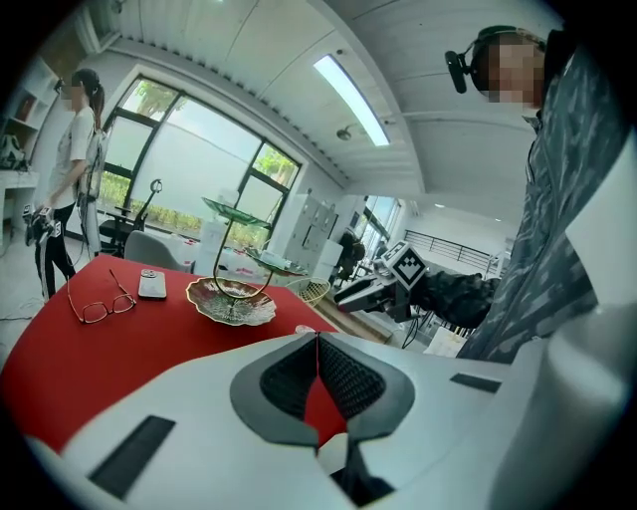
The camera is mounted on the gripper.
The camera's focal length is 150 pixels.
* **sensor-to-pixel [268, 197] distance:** 285 centimeters
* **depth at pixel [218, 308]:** 35 centimeters
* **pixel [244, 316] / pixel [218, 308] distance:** 7 centimeters
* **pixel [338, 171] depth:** 324 centimeters
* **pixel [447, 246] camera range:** 575 centimeters
